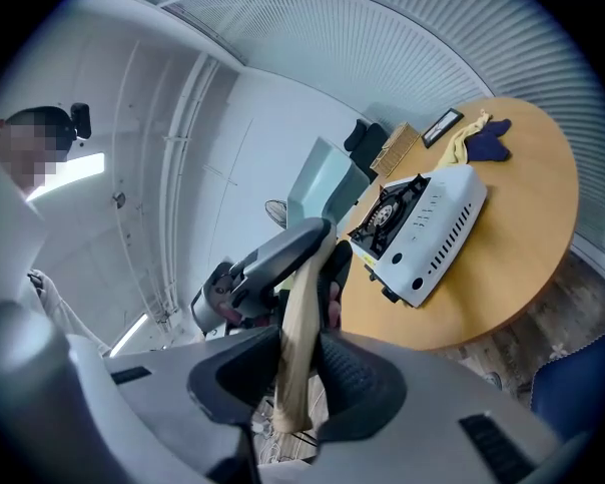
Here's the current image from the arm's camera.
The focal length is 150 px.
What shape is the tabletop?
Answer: The tabletop is round.
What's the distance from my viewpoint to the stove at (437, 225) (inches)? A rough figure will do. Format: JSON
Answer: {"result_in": 7}
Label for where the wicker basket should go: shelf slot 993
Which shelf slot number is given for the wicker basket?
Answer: The wicker basket should go in shelf slot 993.
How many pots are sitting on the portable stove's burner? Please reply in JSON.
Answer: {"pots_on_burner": 0, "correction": "There are no pots on the stove; its burner is empty."}
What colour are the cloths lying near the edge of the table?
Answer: One cloth is yellow and the other is dark navy blue.
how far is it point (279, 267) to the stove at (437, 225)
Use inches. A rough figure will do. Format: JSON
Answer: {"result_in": 9}
